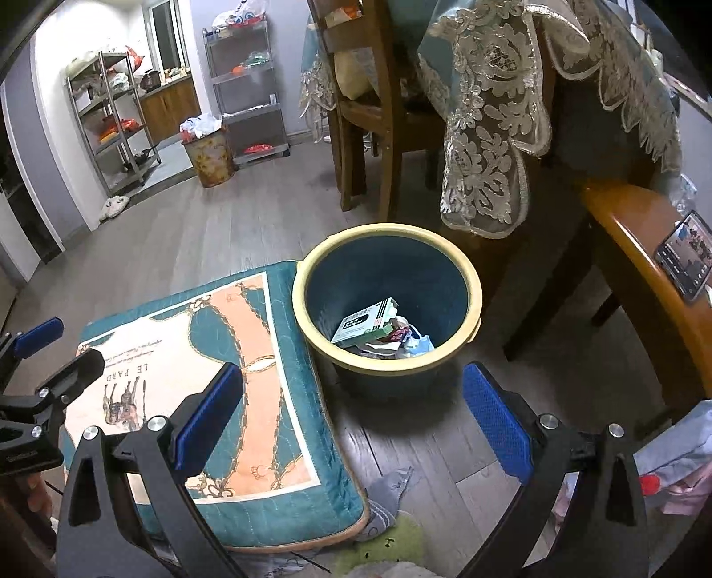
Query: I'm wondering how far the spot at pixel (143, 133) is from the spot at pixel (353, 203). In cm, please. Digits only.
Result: 295.8
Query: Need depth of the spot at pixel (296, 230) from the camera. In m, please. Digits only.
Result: 0.902
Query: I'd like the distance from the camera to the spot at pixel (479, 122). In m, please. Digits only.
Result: 0.245
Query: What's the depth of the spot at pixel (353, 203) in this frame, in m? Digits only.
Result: 0.983
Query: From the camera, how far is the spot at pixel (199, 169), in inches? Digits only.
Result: 45.8
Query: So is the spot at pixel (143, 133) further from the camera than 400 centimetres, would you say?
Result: No.
